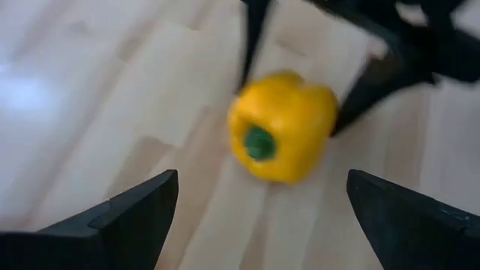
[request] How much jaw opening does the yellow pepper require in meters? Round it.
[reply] Around 0.08 m
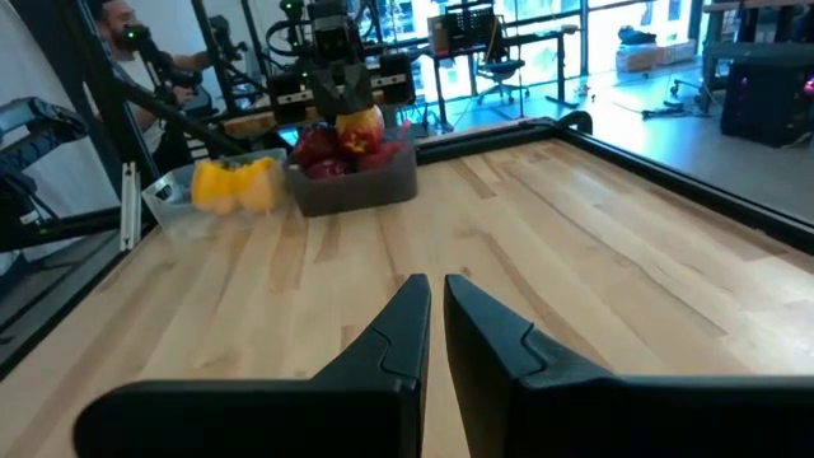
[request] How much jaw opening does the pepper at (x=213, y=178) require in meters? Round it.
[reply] Around 0.07 m
